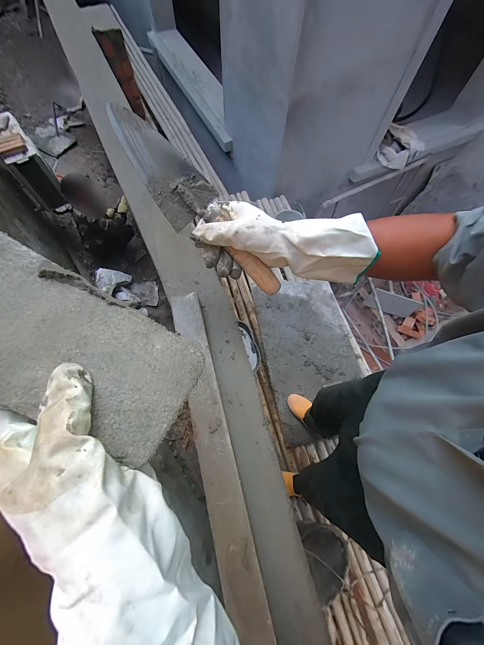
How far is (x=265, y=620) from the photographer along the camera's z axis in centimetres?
29.6

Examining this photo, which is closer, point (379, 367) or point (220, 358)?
point (220, 358)

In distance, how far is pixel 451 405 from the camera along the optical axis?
22.9 cm

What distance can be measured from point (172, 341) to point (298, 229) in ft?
0.73

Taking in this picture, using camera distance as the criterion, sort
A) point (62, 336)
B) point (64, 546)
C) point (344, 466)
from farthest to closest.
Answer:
point (344, 466)
point (62, 336)
point (64, 546)

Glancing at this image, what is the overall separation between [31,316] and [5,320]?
15 millimetres

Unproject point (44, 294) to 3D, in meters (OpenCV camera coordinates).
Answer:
(-0.156, -0.022, 0.198)

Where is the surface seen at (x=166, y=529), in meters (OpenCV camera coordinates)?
(-0.053, 0.145, 0.176)

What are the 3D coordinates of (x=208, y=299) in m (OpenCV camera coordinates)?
(-0.066, -0.045, 0.497)

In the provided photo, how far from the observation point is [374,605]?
1075mm

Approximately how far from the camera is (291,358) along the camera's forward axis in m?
1.42

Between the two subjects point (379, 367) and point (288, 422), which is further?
point (379, 367)

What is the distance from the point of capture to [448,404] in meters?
0.23

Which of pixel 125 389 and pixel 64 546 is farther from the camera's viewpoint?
pixel 125 389

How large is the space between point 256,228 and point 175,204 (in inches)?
5.37

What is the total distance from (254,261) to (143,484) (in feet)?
0.95

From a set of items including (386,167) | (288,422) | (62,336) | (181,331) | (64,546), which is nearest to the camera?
(64,546)

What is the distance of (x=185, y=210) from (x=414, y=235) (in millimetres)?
317

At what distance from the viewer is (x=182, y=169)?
0.36 metres

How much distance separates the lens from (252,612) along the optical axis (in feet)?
0.97

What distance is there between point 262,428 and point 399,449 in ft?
0.62

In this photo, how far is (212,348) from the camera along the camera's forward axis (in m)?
0.45

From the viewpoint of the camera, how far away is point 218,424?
1.255 feet
